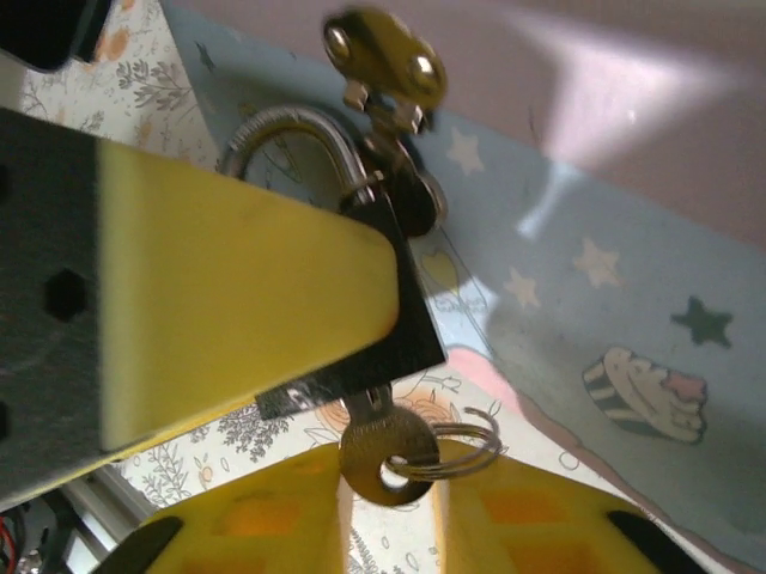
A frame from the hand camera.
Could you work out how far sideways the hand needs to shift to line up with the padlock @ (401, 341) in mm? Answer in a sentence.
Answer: The side-to-side move that centers the gripper on the padlock @ (401, 341) is 1 mm right.
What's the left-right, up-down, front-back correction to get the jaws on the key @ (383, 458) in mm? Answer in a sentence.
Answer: Your fingertips get to the key @ (383, 458) if you move the hand 2 mm left, 11 mm up and 9 mm back.
